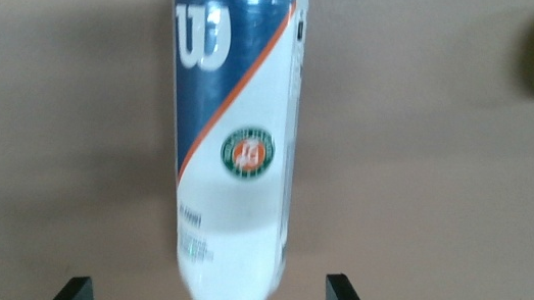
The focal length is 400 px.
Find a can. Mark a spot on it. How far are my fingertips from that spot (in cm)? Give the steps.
Where the fingertips would meet: at (210, 282), depth ≈ 16.4 cm
Can: at (239, 9), depth ≈ 19.3 cm
Forward = object depth - fingertip depth = 19.3 - 16.4 = 2.9 cm
Right of the fingertips ≈ 1.2 cm
Down from the fingertips ≈ -12.3 cm
Total distance = sqrt(forward^2 + right^2 + down^2) = sqrt(2.9^2 + 1.2^2 + (-12.3)^2) = 12.7 cm
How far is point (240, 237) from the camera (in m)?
0.234
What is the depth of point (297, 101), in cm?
23.1
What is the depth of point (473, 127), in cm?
28.9
